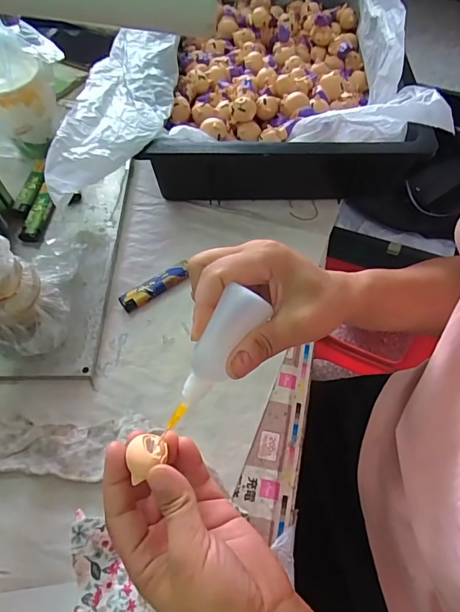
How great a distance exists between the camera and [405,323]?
366 mm

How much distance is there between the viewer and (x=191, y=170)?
44.6 centimetres

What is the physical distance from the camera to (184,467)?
0.980ft

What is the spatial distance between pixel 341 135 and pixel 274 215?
112mm

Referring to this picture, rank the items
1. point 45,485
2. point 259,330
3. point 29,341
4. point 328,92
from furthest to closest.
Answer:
point 328,92 > point 29,341 > point 45,485 > point 259,330

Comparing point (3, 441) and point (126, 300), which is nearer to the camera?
point (3, 441)

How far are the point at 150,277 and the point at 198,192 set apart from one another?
0.117 meters

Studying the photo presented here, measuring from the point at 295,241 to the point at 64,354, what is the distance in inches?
10.40

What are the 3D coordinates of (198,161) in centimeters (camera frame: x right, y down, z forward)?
(-3.1, -14.5, 43.0)

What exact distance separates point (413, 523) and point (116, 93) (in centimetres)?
51.1

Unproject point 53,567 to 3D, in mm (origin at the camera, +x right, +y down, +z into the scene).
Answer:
(-130, 195, 330)

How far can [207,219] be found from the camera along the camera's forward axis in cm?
49.3

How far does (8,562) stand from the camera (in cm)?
33.3

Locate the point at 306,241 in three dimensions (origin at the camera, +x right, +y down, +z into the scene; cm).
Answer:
(8.6, -7.3, 47.2)

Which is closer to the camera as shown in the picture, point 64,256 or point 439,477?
point 439,477

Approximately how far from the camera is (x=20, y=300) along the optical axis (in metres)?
0.395

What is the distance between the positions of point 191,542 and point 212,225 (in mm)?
333

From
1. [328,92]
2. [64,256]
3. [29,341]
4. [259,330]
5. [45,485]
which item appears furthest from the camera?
[328,92]

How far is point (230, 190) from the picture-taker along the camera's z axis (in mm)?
486

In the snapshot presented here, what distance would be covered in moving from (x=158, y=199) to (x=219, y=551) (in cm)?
38.2

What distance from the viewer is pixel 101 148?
0.406m

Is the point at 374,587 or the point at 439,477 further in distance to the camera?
the point at 374,587

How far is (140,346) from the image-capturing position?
1.375 ft
